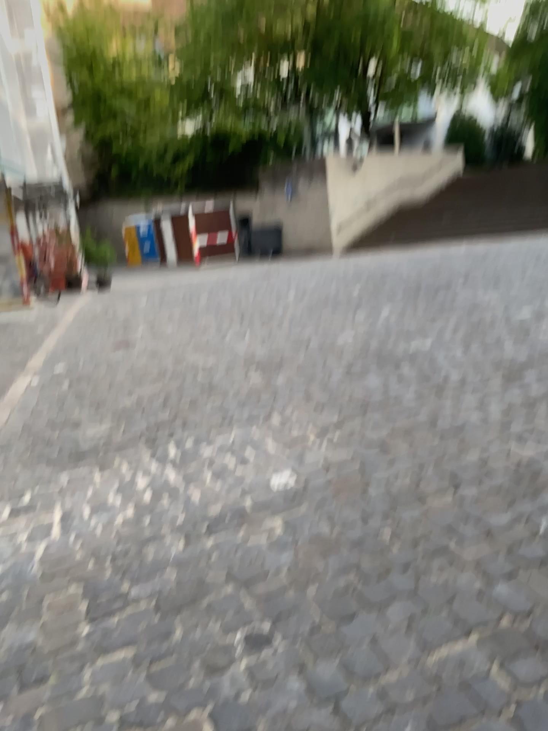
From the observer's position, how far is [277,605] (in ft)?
7.23

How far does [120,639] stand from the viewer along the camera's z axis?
2156 mm

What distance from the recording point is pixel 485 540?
7.80 feet

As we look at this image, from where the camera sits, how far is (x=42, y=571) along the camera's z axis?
2.65 m

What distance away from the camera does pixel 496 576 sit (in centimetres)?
216

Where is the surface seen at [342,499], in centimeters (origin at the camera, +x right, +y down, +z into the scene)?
(31, 63, 284)

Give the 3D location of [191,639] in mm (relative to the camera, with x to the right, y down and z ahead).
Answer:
(-288, 948, 2105)

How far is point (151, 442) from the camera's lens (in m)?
4.09

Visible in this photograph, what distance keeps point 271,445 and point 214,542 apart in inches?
41.6

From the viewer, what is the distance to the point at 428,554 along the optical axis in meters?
2.34

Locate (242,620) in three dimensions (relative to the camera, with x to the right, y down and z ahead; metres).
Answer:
(-0.11, 0.90, 2.16)

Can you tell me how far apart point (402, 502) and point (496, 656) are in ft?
3.11

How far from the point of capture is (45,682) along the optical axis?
2012mm

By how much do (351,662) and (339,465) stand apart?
138cm

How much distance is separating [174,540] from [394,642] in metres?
1.16

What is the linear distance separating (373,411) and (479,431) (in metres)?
0.83

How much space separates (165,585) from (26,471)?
1845 mm

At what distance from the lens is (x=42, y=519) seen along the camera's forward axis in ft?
10.3
